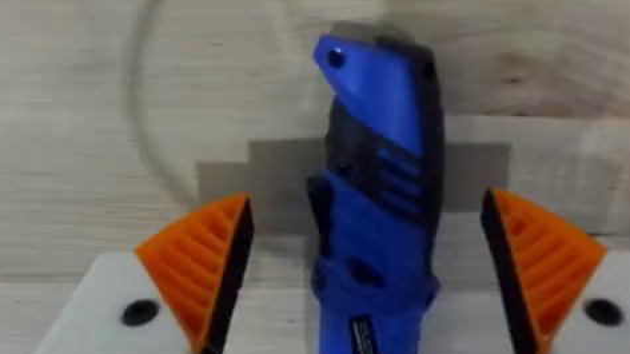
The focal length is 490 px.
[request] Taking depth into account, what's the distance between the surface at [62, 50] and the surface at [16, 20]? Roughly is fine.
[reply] About 19 millimeters
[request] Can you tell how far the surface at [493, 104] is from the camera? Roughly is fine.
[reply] About 206 millimeters
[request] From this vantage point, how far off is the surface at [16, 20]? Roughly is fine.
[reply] About 206 millimeters
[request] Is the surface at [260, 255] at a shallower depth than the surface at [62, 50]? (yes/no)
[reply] No
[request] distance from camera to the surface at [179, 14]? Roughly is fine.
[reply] About 201 millimeters
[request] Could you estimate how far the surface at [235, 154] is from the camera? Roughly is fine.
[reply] About 222 millimeters
